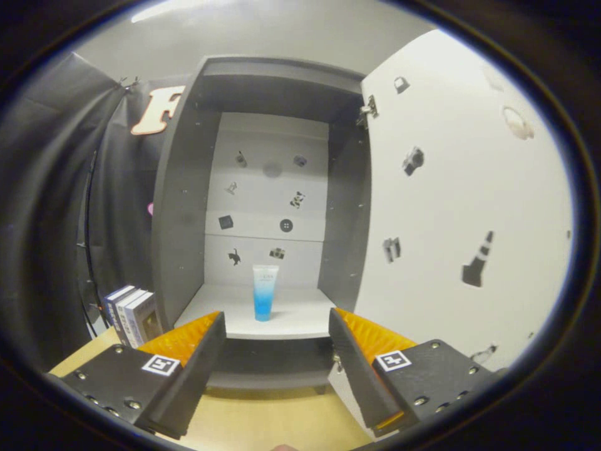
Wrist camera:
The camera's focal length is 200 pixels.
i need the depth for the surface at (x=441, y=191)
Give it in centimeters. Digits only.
19.5
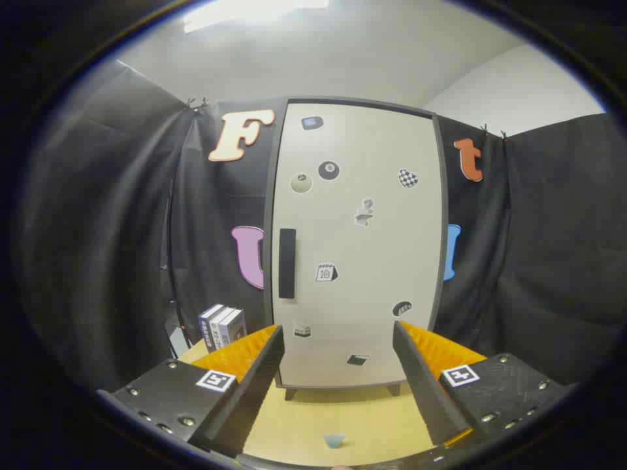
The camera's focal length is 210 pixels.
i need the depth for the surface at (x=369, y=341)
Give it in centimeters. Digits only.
40.8
